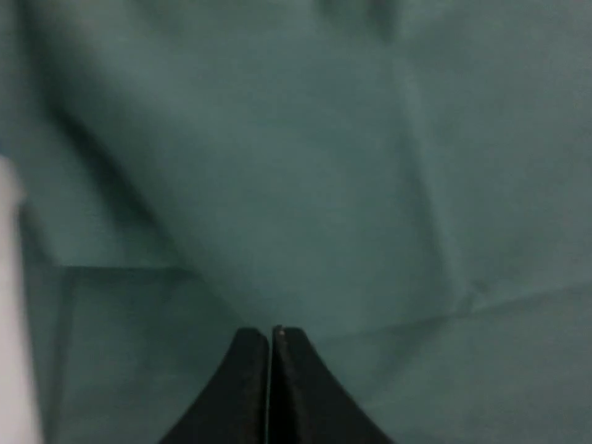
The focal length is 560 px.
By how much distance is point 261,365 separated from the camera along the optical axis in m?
0.096

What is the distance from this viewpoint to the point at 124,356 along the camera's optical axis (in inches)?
8.30

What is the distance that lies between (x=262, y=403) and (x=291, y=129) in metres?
0.141

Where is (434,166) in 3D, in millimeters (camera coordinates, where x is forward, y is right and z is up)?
(224, 54, 22)

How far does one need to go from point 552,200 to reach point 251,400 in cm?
18.8

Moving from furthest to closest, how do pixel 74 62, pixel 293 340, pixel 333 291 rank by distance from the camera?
pixel 333 291 → pixel 74 62 → pixel 293 340

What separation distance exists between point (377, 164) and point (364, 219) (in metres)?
0.022

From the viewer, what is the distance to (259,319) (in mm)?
218

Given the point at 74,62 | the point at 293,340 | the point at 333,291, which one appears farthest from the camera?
the point at 333,291

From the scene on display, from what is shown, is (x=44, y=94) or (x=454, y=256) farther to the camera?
(x=454, y=256)

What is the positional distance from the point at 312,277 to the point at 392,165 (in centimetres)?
5.4

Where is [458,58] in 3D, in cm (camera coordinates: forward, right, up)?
(22.0, 6.2, 6.3)

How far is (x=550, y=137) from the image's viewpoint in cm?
22.9

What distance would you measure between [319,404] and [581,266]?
191 millimetres

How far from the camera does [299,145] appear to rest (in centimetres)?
21.5

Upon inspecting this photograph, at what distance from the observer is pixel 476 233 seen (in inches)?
9.07

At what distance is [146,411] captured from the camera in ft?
0.697

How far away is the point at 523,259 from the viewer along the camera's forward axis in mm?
235

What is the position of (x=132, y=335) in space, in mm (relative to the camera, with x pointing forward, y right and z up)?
(212, -63, -44)

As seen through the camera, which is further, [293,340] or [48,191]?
[48,191]

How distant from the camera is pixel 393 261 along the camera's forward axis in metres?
0.228

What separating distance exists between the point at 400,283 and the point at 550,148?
0.261 ft

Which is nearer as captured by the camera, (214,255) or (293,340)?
(293,340)
